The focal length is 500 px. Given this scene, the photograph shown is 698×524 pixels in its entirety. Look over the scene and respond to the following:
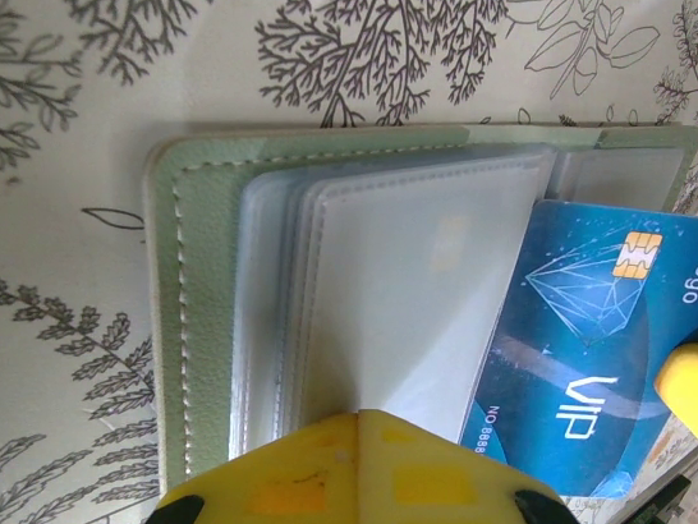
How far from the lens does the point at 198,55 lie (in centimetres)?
6.1

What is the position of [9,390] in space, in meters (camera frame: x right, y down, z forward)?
(-0.044, 0.017, 0.065)

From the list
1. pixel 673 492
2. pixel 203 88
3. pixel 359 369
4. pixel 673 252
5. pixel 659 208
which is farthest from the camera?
pixel 673 492

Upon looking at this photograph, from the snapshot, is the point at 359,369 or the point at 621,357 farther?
the point at 621,357

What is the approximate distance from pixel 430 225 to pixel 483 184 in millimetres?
14

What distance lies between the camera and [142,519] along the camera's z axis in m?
0.089

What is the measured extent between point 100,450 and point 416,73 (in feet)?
0.257

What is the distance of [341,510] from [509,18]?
0.085 m

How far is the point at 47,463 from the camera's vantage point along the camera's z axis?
0.239 ft

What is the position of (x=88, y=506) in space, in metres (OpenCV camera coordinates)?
(-0.042, 0.040, 0.081)

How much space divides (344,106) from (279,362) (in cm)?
4.1

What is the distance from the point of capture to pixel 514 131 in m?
0.100

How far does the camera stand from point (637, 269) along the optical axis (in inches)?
4.33

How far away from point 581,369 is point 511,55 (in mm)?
76

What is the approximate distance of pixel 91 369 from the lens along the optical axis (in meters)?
0.070

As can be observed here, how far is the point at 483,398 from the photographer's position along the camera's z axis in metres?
0.124

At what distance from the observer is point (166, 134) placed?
6.3 centimetres

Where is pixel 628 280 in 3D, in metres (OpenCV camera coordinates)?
(0.063, 0.004, 0.111)

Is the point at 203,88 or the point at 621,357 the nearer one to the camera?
the point at 203,88

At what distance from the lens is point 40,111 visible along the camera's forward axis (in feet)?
0.176

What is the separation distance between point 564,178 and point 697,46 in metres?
0.066

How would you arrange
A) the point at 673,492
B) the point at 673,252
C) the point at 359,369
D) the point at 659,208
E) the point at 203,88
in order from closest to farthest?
the point at 203,88
the point at 359,369
the point at 673,252
the point at 659,208
the point at 673,492

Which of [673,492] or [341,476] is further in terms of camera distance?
[673,492]
